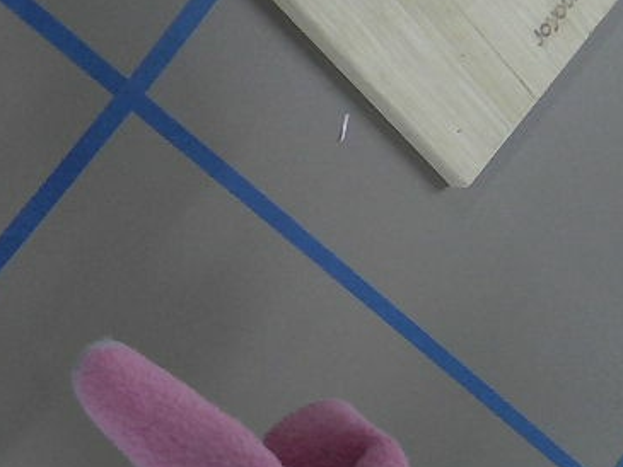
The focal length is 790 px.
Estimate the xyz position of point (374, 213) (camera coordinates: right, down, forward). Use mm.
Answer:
(34, -10, 428)

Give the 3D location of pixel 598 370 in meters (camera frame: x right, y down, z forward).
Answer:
(0.180, 0.087, 0.503)

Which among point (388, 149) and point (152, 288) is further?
point (388, 149)

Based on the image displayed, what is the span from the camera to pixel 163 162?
1.248ft

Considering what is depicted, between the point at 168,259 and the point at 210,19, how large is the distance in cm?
11.7

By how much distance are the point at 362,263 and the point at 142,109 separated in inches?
5.59

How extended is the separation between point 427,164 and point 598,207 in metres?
0.122

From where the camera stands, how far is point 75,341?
0.374m

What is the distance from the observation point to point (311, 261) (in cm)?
41.7

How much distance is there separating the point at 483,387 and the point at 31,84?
30.0 cm

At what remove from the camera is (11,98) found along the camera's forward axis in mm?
350

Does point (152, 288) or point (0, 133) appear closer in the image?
point (0, 133)

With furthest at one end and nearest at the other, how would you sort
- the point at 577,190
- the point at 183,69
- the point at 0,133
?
the point at 577,190
the point at 183,69
the point at 0,133

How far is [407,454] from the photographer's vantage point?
45.6 cm

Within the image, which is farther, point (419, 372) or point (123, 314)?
point (419, 372)

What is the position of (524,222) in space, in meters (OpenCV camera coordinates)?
(0.124, -0.006, 0.466)

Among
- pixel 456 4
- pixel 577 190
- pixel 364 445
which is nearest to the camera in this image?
pixel 364 445

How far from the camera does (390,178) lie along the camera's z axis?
429 mm

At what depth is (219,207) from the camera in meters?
0.394

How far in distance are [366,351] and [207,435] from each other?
277 mm

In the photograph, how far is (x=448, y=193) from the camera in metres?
0.444

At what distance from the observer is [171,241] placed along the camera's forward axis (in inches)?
15.22

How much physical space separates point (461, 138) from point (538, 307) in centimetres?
12.1
